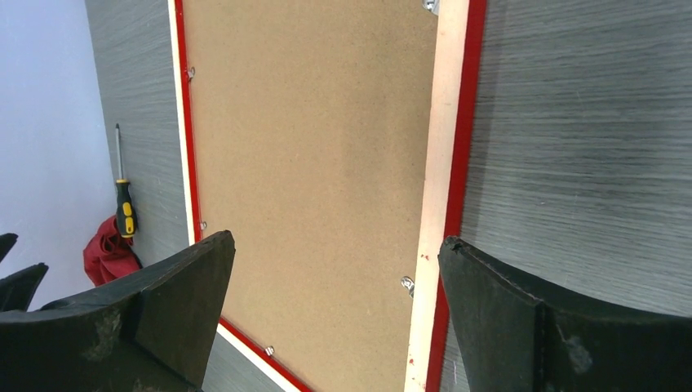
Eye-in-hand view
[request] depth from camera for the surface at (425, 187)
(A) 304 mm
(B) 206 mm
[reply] B
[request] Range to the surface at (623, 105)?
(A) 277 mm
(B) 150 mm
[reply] B
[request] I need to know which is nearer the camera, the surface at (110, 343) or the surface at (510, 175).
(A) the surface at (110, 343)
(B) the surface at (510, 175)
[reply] A
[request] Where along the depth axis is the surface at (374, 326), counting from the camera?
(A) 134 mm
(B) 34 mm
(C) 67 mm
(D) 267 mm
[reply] D
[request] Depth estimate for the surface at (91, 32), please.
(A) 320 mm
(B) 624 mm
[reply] B
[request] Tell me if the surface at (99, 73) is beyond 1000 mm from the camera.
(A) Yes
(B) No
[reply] B
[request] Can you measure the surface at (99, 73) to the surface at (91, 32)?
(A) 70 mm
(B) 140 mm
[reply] A
